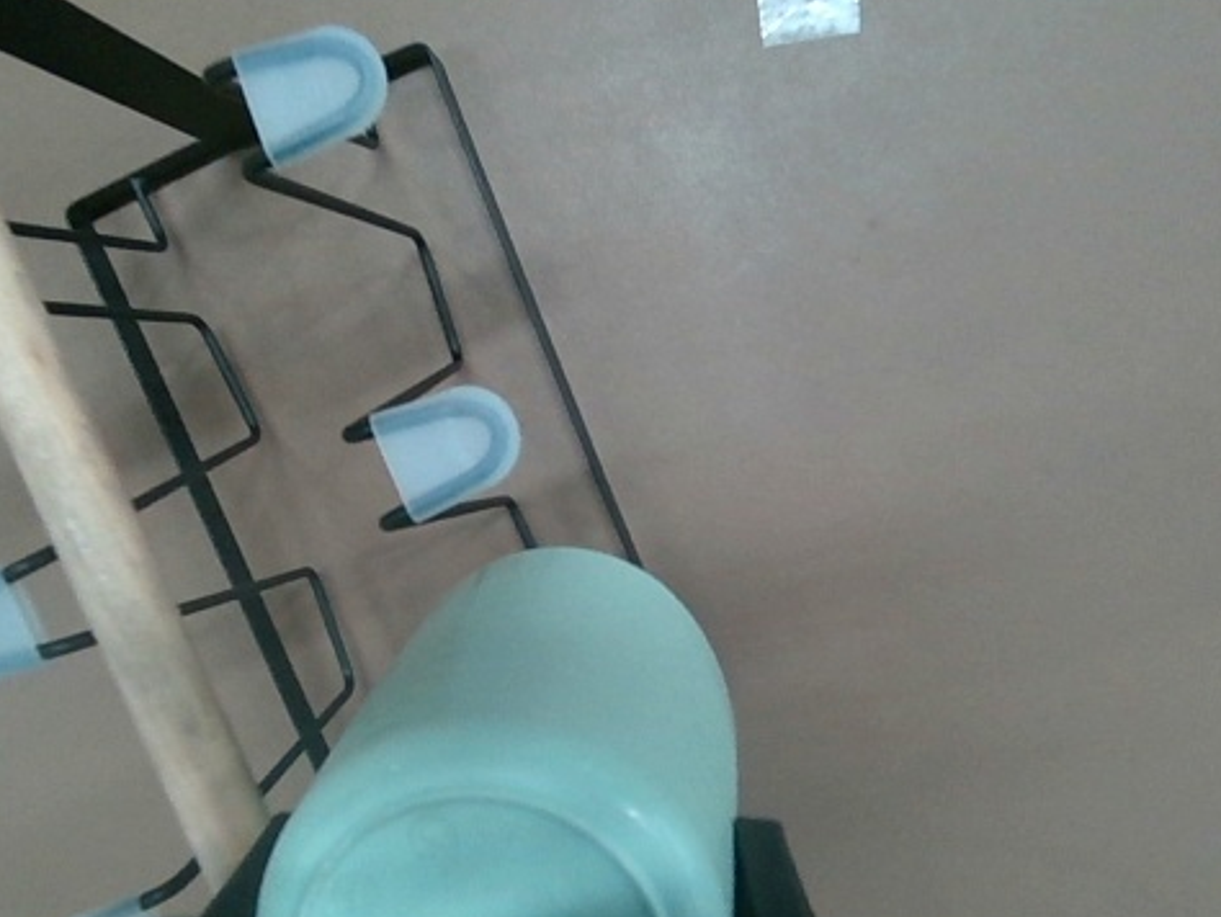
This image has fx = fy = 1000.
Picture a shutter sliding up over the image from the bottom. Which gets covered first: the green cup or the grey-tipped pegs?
the green cup
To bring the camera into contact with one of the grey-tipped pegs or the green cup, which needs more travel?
the grey-tipped pegs
